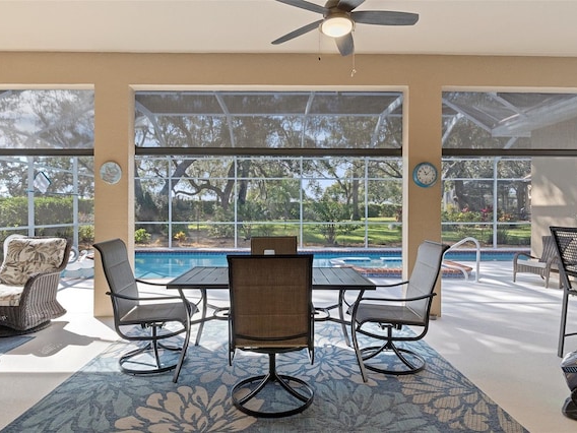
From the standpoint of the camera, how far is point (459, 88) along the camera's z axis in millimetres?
4787

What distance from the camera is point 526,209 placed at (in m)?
11.2

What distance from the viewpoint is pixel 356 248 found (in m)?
10.9

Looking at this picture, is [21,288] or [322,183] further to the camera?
[322,183]

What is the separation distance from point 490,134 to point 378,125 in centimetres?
296

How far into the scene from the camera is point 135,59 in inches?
181

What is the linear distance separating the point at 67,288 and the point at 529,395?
650 centimetres

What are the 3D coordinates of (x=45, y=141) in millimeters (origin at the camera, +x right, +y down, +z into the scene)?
(-4651, -1427, 6720)

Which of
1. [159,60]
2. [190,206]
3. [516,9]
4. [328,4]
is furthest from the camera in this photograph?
[190,206]

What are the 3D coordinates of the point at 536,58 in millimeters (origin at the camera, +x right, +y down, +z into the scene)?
(3284, -2091, 4770)

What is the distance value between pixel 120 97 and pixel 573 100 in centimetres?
757

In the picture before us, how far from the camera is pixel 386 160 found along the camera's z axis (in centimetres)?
1058

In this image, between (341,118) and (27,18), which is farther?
(341,118)

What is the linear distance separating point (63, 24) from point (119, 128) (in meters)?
1.23

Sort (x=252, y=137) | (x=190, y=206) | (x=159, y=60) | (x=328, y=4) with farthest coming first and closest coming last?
(x=190, y=206)
(x=252, y=137)
(x=159, y=60)
(x=328, y=4)

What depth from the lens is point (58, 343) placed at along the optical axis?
11.9ft

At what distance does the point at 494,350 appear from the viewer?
11.7 ft

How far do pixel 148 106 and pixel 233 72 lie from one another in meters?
2.60

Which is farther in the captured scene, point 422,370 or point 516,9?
point 516,9

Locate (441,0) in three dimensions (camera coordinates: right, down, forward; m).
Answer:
(1.51, -2.13, 3.54)

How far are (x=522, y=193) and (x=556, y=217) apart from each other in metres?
3.72

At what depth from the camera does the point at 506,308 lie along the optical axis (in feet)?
16.5

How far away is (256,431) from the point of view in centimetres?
219
